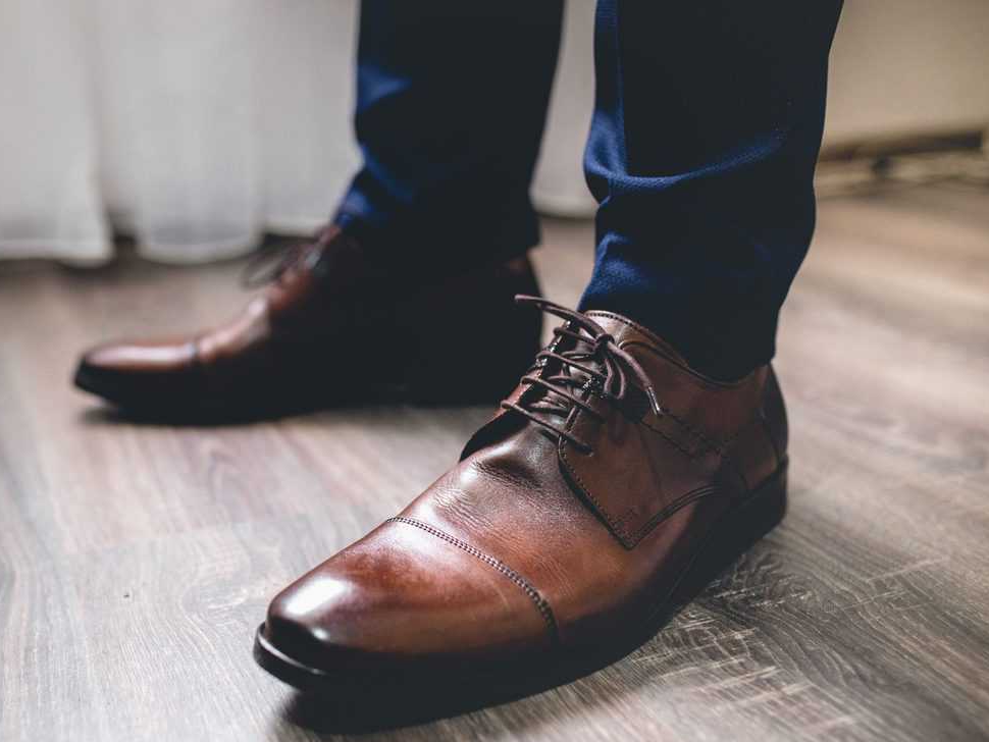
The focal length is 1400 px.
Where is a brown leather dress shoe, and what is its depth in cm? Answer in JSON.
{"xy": [549, 522], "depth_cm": 62.6}
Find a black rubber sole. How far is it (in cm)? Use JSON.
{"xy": [551, 661], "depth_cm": 60.2}
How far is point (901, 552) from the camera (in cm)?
71.5
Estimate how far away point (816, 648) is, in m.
0.63
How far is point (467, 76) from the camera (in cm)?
86.6
